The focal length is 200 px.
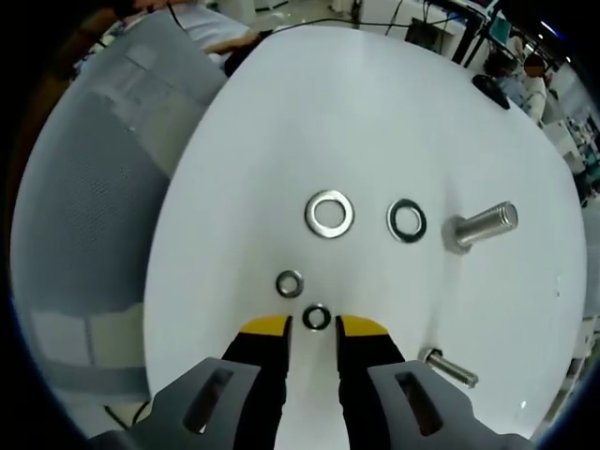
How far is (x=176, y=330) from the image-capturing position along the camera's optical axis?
0.122 meters

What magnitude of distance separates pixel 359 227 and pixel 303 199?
1.79 inches

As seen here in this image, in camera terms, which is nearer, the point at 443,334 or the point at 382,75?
the point at 443,334

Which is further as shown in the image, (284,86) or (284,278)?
(284,86)

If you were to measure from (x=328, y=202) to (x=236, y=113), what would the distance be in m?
0.135

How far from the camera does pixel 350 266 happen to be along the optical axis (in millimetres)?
132

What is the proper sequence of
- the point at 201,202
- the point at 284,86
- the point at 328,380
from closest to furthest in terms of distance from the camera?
the point at 328,380 → the point at 201,202 → the point at 284,86

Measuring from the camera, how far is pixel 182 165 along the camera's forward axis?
0.159 m

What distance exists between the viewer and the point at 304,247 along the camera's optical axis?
0.136 m

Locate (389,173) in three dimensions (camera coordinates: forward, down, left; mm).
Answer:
(148, -45, -68)

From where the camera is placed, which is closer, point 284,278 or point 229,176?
point 284,278

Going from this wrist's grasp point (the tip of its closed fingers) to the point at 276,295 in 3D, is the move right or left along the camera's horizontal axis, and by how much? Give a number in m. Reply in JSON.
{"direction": "left", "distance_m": 0.024}

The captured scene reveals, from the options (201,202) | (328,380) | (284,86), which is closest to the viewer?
(328,380)

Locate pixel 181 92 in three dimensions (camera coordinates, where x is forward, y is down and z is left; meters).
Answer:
(0.166, -0.170, 0.154)

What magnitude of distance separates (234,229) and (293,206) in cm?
4.7

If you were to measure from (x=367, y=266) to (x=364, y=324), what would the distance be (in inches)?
1.91

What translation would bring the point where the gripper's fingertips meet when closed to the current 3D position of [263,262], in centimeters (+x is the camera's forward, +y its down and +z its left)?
(0.9, -3.8, 3.3)

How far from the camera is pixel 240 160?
0.155 meters

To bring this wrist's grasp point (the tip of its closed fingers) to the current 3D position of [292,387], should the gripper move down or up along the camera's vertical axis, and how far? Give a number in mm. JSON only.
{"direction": "down", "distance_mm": 54}

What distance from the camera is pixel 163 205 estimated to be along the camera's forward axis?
149 mm

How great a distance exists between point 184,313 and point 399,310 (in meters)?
0.164

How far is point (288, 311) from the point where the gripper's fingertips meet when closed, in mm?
17

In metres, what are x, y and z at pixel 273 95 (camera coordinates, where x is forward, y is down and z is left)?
(0.176, -0.143, 0.035)

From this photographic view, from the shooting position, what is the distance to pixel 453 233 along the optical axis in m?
0.134

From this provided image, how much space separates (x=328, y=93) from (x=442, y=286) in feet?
0.693

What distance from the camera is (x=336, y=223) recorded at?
0.456 ft

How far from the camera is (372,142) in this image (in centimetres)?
15.6
